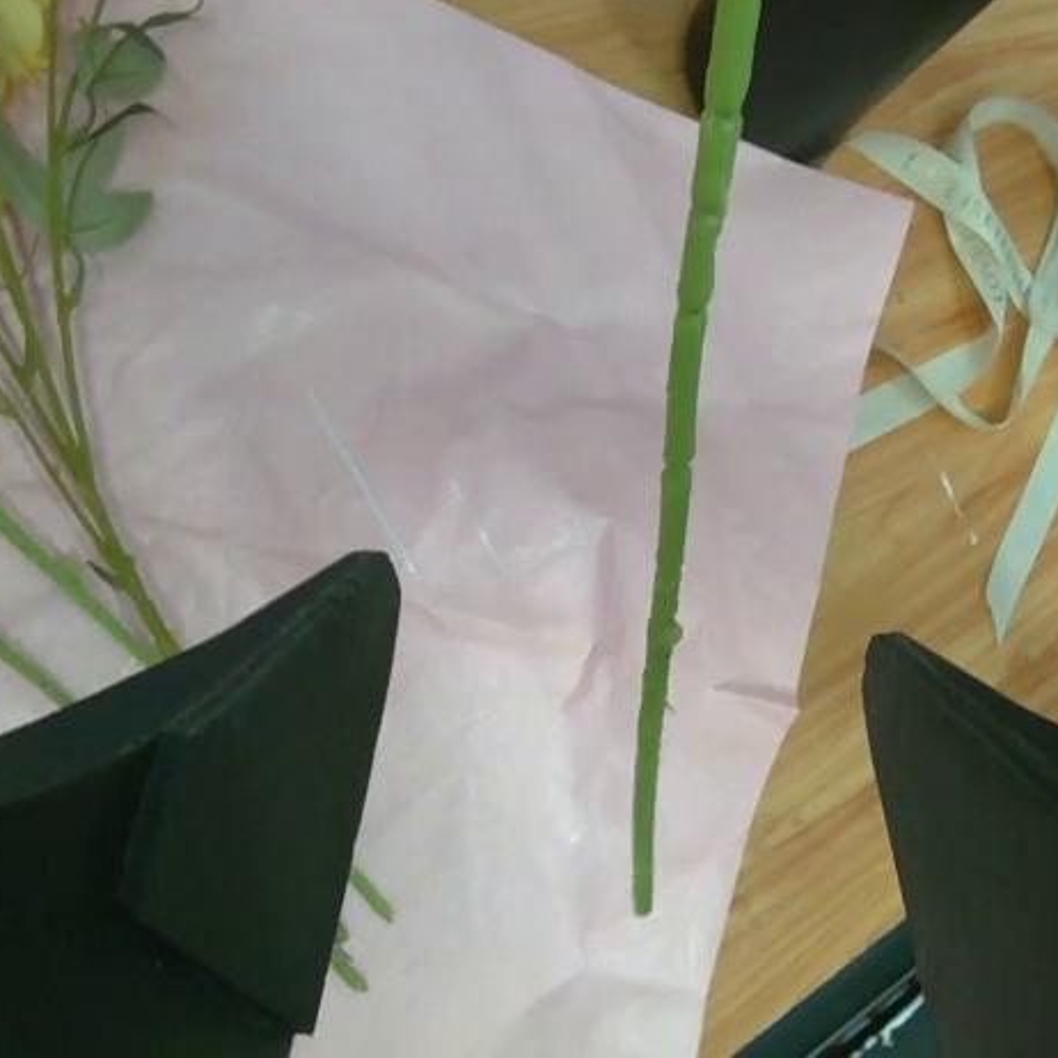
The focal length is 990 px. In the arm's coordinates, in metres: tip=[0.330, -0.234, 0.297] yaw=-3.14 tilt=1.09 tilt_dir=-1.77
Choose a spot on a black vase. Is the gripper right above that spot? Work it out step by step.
Black vase: at (859, 14)
Where the gripper would land: (382, 672)
Gap right in the picture ≈ 0.156 m
Gap up in the picture ≈ 0.266 m
Picture right, in the arm's axes = (cos(yaw), sin(yaw)) = (cos(-3.14), sin(-3.14)) = (-1.000, -0.002)
Picture up, in the arm's axes = (-sin(yaw), cos(yaw)) = (0.002, -1.000)
Move = gap right × picture right + gap up × picture up = 0.156 × (-1.000, -0.002) + 0.266 × (0.002, -1.000) = (-0.155, -0.266) m
Goal = tip + move = (0.330, -0.234) + (-0.155, -0.266) = (0.175, -0.500) m
Distance to move = √((-0.155)² + (-0.266)²) = 0.308 m
Lined up (within 0.02 m)? 0.308 ≥ 0.02, so no
